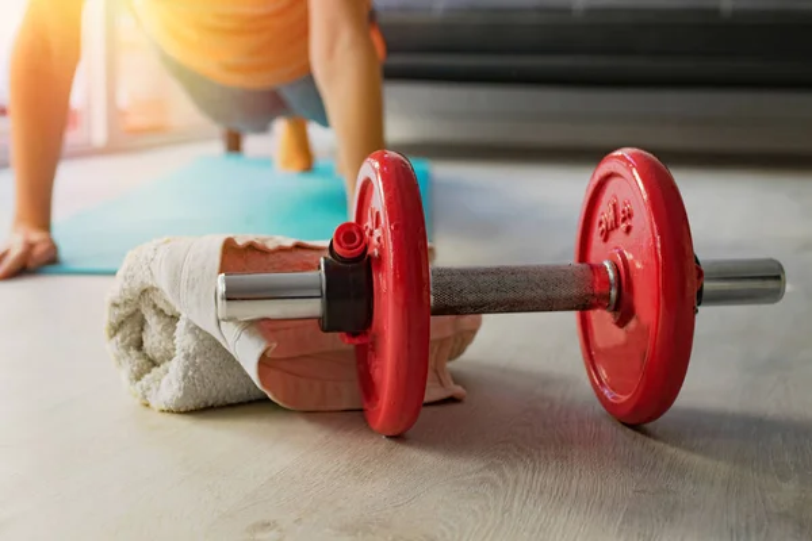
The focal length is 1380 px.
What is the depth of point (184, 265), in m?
0.909
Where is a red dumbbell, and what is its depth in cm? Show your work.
Location: (602, 287)
Endpoints: (217, 295), (781, 283)
Span in pixels = √((781 − 217)² + (295 − 283)²) = 564 px
Physical span ≈ 34.3 cm
Depth = focal length × physical span / span in pixels = 1380 × 34.3 / 564 = 83.9 cm
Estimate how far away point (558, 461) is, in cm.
84.9
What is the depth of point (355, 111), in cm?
123.7
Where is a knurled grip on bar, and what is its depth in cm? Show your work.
Location: (521, 288)
Endpoints: (432, 292), (615, 286)
Span in pixels = √((615 − 432)² + (292 − 286)²) = 183 px
Physical span ≈ 11.4 cm
Depth = focal length × physical span / span in pixels = 1380 × 11.4 / 183 = 86.0 cm
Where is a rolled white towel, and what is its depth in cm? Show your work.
Location: (238, 352)
Endpoints: (108, 309), (463, 390)
Span in pixels = √((463 − 108)² + (390 − 309)²) = 364 px
Physical span ≈ 24.3 cm
Depth = focal length × physical span / span in pixels = 1380 × 24.3 / 364 = 92.1 cm
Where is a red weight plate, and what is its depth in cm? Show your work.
Location: (393, 294)
Endpoints: (393, 153), (395, 434)
Span in pixels = √((395 − 393)² + (434 − 153)²) = 281 px
Physical span ≈ 16.5 cm
Depth = focal length × physical span / span in pixels = 1380 × 16.5 / 281 = 81.0 cm
